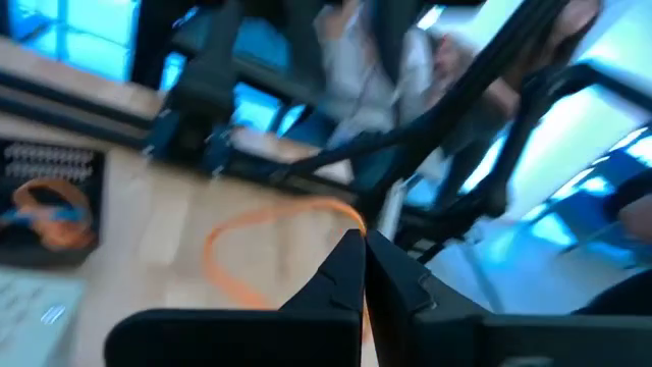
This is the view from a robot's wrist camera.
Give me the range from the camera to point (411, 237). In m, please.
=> 0.744 m
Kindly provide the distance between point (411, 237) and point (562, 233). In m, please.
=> 3.241 m
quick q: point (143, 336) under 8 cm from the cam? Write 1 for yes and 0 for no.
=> 1
